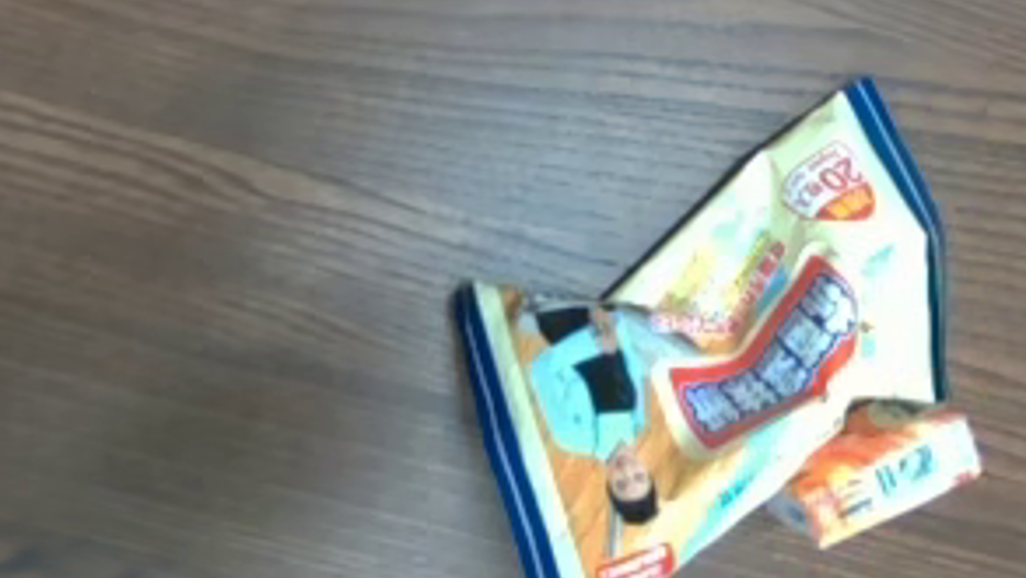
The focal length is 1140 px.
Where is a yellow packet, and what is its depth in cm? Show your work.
Pixel: (667, 390)
Edge pixels: (502, 482), (941, 249)
Apparent size = sqrt((941 - 502)^2 + (482 - 249)^2) = 497 px
Physical size: about 19.6 cm
Depth = focal length * physical size / apparent size = 1140 * 19.6 / 497 = 45.0 cm
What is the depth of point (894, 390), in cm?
43.1
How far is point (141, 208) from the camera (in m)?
0.435
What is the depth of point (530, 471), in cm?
40.6
